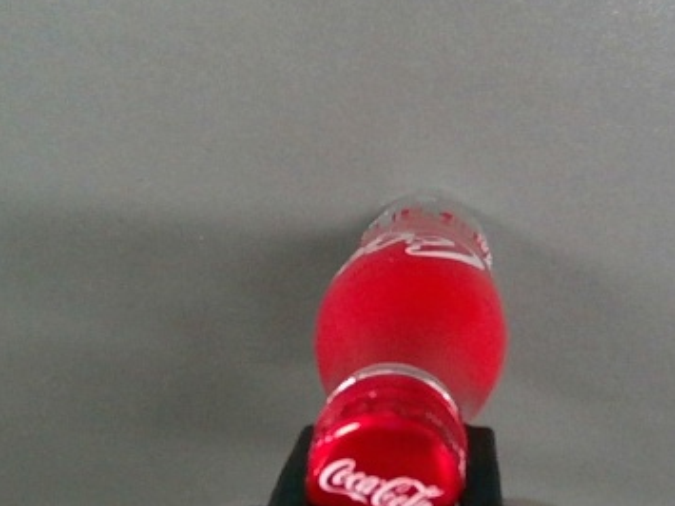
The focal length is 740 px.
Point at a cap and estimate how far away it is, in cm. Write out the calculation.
Location: (388, 449)
Opposite edges: (310, 452), (464, 463)
Size in pixels = sqrt((464 - 310)^2 + (463 - 452)^2) = 154 px
Actual size: about 2.6 cm
Distance = focal length * actual size / size in pixels = 740 * 2.6 / 154 = 12.5 cm
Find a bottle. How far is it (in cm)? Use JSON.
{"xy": [409, 335], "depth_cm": 16.0}
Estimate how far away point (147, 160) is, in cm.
29.6
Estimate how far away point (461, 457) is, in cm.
12.3
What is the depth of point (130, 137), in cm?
29.5
